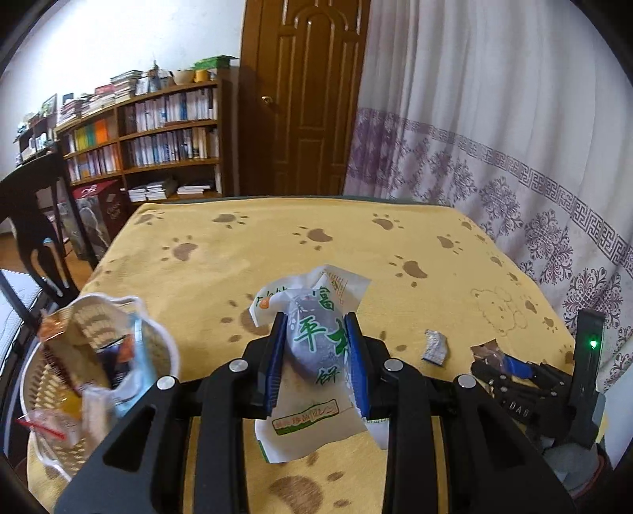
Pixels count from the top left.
how far between the point at column 365, row 442 and the point at column 266, row 316
[m] Number only. 0.155
how far between the point at column 404, row 411 and the point at column 126, row 221
[m] Number only. 2.043
how far between the point at column 504, row 313 and the point at column 139, row 157
[m] Number only. 2.031
Where along the depth axis is the point at column 504, row 313, counting from the camera? [m] Number only. 0.295
Check if the point at column 404, row 411 is closer to camera than the point at column 139, row 157. Yep
